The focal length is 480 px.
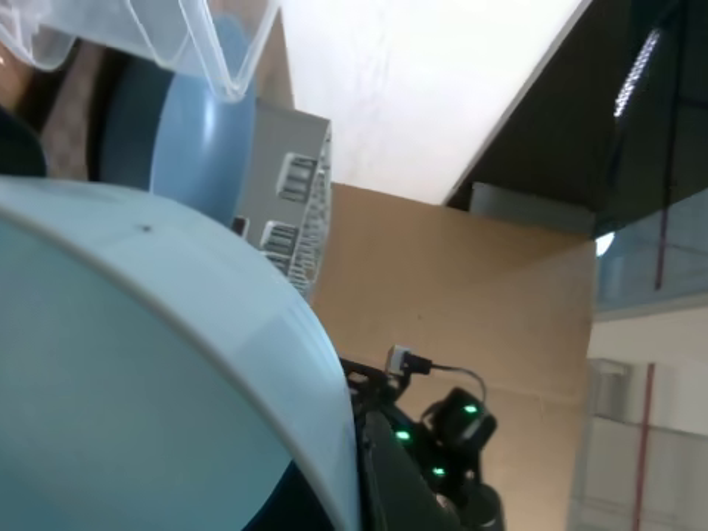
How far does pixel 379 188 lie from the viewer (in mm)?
1235

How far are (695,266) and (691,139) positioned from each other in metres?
1.33

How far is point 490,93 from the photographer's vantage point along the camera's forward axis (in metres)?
0.76

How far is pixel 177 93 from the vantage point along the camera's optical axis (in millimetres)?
383

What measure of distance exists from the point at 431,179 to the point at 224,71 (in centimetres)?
96.2

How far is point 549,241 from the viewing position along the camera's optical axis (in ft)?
4.07

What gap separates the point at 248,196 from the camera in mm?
601

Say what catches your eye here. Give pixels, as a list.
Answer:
- bowl [92, 339]

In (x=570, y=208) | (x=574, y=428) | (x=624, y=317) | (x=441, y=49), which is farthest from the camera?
(x=624, y=317)

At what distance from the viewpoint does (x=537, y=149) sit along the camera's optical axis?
1.05 meters

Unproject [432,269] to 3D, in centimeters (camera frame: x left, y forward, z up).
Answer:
(-19.6, 120.0, -0.9)

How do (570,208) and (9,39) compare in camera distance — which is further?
(570,208)

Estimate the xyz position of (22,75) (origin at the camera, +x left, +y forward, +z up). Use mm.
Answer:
(157, 222, 90)

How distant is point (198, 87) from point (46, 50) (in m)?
0.18

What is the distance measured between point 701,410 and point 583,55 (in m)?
2.51

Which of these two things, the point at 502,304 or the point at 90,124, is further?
the point at 502,304

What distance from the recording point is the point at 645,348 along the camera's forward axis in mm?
2712

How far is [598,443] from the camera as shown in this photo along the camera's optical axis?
2.86m
